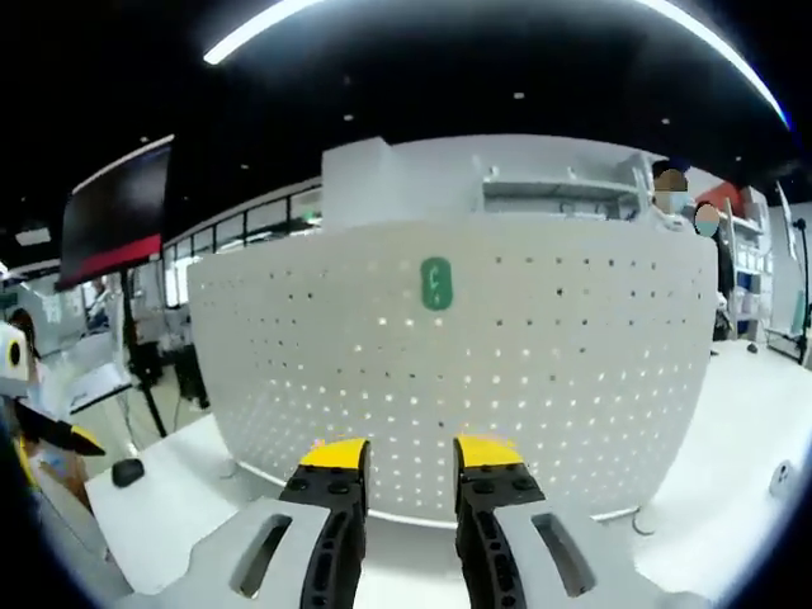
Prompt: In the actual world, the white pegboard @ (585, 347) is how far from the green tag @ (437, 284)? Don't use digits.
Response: Fourteen centimetres.

